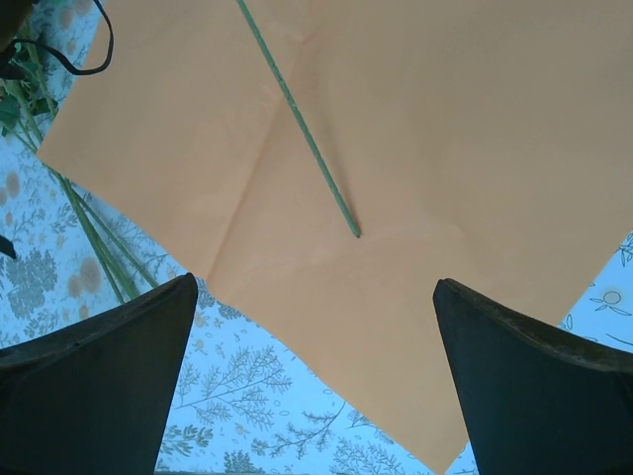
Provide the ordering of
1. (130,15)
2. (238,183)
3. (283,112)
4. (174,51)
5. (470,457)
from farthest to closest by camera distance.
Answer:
(130,15) → (174,51) → (238,183) → (283,112) → (470,457)

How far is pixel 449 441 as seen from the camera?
0.295m

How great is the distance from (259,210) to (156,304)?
25.4 centimetres

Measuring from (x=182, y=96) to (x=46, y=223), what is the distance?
0.306 metres

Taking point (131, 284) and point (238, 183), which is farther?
point (131, 284)

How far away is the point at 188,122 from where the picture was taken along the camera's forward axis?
40.0cm

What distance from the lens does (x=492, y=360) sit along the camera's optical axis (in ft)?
0.331

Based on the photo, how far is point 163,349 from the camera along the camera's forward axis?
0.119 metres

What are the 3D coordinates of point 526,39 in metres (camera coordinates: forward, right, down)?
(0.253, 0.137, -0.129)

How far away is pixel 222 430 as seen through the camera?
40.9 cm

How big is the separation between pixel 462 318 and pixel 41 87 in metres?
0.624

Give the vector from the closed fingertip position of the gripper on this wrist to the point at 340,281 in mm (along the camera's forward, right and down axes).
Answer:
(181, 21, 19)

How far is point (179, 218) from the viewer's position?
0.416m

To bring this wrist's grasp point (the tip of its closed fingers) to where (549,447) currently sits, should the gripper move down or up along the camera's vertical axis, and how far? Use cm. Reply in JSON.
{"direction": "down", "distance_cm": 2.3}

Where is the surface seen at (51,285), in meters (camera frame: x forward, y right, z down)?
(0.548, -0.379, 0.071)

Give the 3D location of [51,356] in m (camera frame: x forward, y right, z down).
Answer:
(0.073, -0.050, 0.023)

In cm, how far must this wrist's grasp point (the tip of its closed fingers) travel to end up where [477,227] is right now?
17.3

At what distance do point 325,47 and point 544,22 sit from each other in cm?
15.9

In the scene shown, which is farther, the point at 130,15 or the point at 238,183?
the point at 130,15

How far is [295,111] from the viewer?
339mm

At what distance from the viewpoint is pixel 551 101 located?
0.818 feet

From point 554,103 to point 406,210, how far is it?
0.118 m

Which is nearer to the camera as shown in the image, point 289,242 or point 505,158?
point 505,158

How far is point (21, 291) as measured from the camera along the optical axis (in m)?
0.590

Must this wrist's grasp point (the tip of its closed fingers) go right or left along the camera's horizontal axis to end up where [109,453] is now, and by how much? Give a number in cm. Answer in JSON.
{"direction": "left", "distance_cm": 4.7}

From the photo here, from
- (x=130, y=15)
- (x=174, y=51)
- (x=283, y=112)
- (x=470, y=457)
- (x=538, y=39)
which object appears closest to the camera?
(x=538, y=39)
